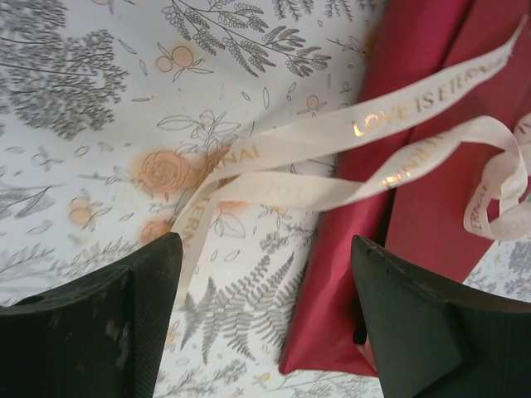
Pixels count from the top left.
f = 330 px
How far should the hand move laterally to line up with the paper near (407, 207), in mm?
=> For the paper near (407, 207): 105 mm to the right.
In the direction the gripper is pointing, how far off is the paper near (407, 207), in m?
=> 0.069 m forward.
